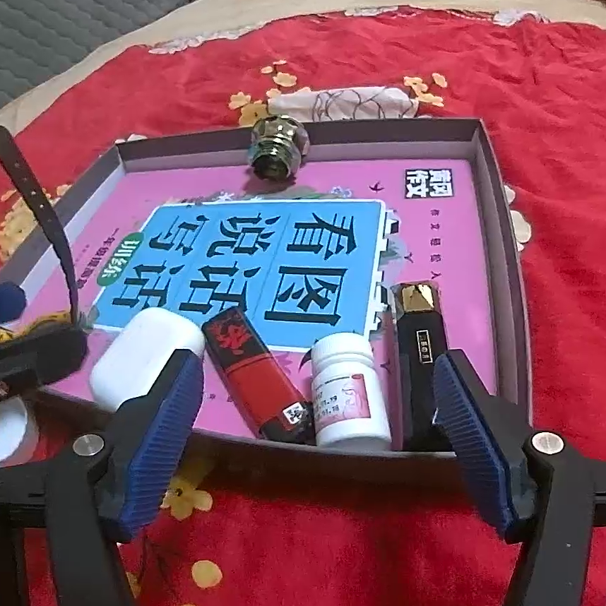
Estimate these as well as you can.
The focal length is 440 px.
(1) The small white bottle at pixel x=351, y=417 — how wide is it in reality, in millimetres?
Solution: Around 26 millimetres.
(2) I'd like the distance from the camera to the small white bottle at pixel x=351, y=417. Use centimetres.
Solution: Around 14 centimetres.
